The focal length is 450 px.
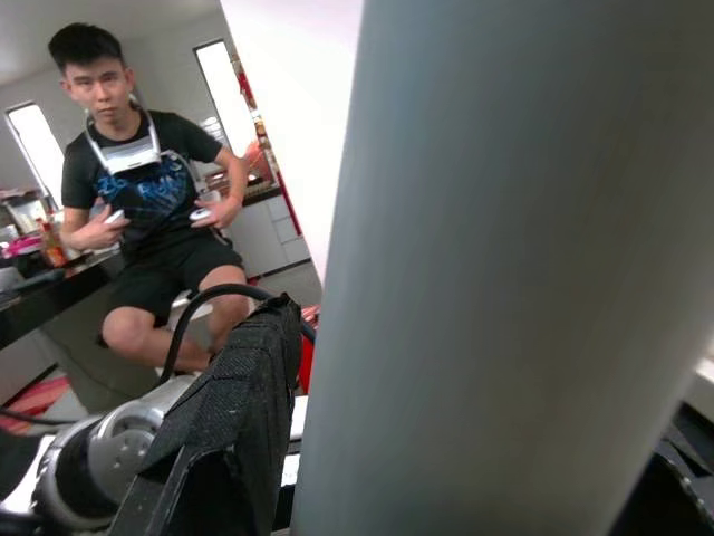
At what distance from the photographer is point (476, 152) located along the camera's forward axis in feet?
0.142

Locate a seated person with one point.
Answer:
(144, 190)

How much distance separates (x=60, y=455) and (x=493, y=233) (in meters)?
0.325

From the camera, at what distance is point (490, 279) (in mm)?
44

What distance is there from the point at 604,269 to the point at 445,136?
0.066 ft

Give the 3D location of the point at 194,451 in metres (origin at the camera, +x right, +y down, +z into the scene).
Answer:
(-0.021, 0.025, 0.062)

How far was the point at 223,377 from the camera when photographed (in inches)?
2.86

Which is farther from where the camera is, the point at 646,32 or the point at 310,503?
the point at 310,503

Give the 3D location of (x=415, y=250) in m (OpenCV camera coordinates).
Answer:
(0.006, -0.001, 0.046)

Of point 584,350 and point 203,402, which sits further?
point 203,402

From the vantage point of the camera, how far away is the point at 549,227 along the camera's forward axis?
0.139 ft

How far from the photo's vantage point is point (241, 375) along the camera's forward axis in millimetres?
73

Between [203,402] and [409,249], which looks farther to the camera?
[203,402]

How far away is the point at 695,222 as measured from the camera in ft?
0.134

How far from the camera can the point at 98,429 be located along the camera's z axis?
0.914ft

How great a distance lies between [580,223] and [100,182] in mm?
1503

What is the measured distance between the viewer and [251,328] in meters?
0.088
